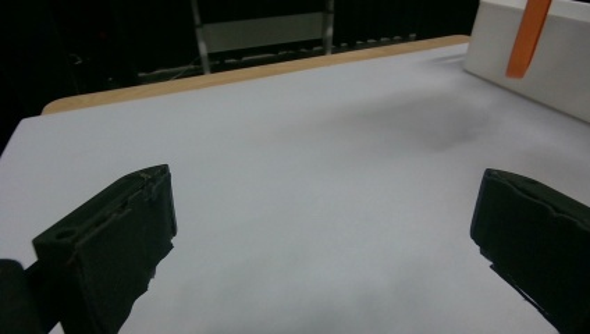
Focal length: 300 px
Out of point column 479, row 39 and the orange case located at column 523, row 34, which one is the farther away?

Point column 479, row 39

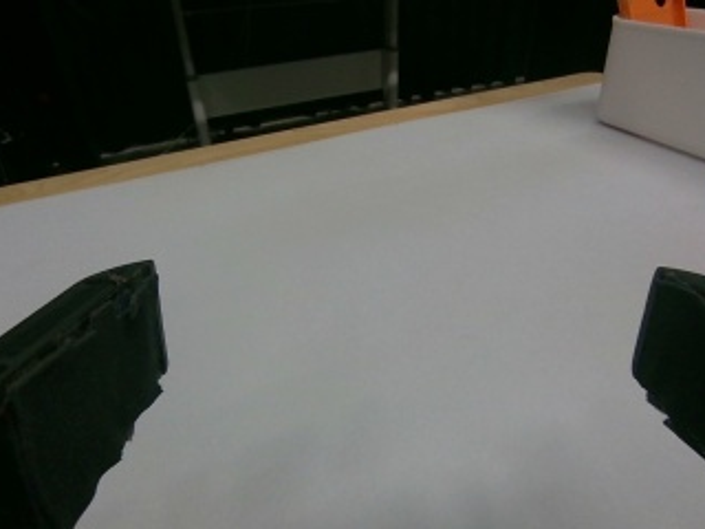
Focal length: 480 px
Out of point column 600, row 437 and point column 346, row 219, which one is the farther away?

Point column 346, row 219

